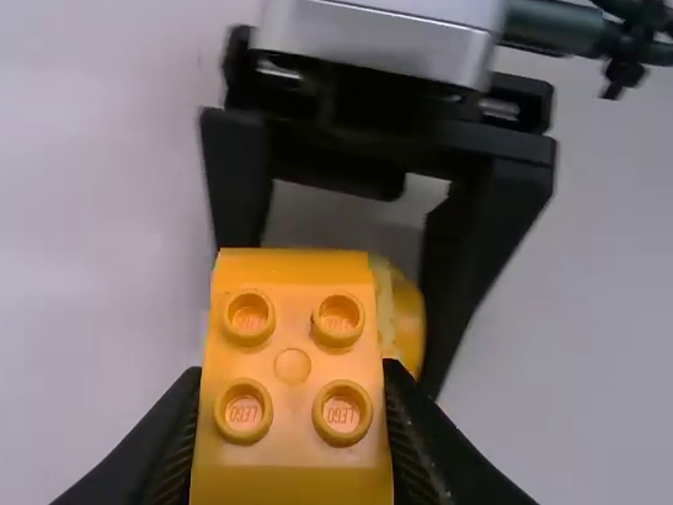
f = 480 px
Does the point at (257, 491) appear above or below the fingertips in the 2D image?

below

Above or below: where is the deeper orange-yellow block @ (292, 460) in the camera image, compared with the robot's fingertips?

below

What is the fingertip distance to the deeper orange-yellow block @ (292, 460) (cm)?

1.6cm

